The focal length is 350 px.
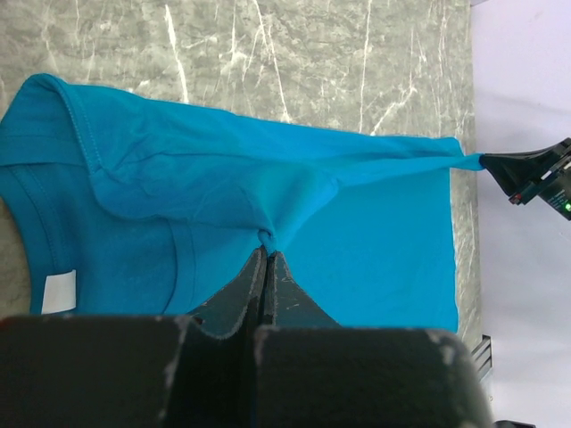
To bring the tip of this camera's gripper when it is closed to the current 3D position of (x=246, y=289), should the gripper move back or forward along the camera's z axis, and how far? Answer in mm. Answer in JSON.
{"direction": "back", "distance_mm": 51}

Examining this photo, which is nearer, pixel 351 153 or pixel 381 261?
pixel 351 153

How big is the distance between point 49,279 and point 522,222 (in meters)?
0.774

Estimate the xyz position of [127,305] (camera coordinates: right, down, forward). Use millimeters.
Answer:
(-116, 66, 256)

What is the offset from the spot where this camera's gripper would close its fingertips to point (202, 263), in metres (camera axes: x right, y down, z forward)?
(-0.062, 0.022, 0.143)

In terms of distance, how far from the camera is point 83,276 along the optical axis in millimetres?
236

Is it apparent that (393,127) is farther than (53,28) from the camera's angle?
Yes

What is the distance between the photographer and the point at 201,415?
0.047 m

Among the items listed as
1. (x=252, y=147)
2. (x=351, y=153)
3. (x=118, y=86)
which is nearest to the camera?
(x=118, y=86)

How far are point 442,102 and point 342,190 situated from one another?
0.320m

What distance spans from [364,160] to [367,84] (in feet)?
0.364

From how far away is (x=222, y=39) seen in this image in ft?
1.027

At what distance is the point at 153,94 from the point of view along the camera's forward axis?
0.272 m

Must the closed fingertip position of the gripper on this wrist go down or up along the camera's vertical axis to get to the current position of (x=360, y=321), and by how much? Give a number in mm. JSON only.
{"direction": "down", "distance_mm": 120}

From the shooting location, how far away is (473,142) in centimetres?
70.1

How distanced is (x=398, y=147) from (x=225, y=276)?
0.303 meters

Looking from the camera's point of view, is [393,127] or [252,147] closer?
[252,147]

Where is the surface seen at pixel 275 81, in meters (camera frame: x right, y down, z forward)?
(-0.009, -0.137, 0.354)

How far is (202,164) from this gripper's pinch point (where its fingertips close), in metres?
0.142

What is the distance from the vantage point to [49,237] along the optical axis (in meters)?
0.221

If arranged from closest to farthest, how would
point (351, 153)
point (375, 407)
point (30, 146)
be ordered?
point (375, 407), point (30, 146), point (351, 153)

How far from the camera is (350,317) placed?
0.442 m

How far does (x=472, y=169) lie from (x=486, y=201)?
0.548 ft

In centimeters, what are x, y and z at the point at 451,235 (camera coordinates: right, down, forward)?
(30.3, 3.5, 62.7)

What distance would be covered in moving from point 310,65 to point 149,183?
9.35 inches

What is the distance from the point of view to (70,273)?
8.99 inches

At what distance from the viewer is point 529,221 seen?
67.4 centimetres
